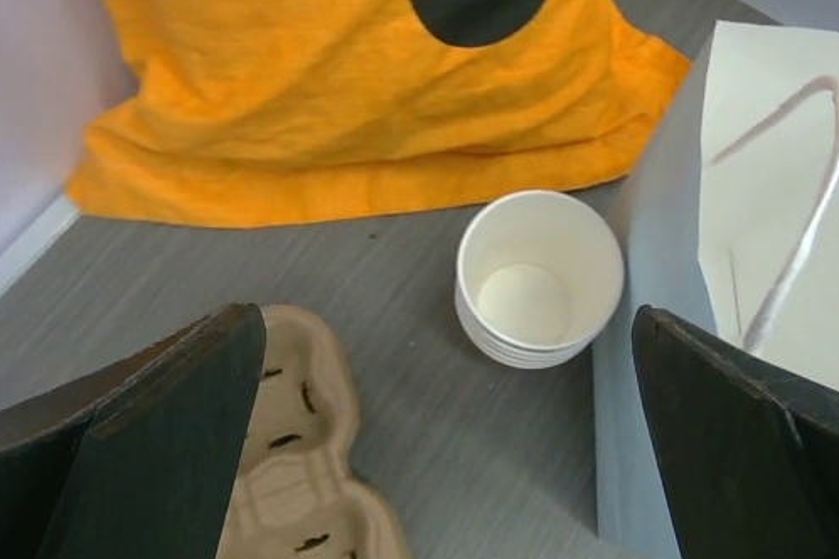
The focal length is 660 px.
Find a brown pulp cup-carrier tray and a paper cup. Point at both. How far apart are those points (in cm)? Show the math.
Brown pulp cup-carrier tray: at (312, 553), depth: about 39.7 cm
Paper cup: at (539, 266), depth: about 36.4 cm
Offset in the image plane: about 21.9 cm
Depth offset = 39.7 - 36.4 = 3.3 cm
Distance = sqrt(offset in the image plane^2 + depth offset^2) = sqrt(21.9^2 + 3.3^2) = 22.1 cm
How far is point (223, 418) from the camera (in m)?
0.123
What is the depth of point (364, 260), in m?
0.499
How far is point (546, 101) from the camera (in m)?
0.487
